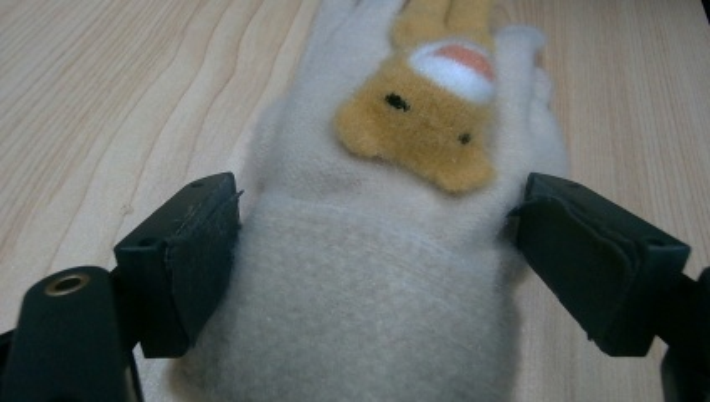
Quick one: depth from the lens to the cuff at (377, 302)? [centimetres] 7.2 cm.
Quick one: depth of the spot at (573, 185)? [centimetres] 8.8 cm.
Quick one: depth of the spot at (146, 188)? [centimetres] 12.6 cm.
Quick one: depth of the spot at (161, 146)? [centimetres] 13.4 cm.
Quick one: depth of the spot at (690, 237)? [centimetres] 13.6 cm.
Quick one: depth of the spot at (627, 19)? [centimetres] 19.7 cm.
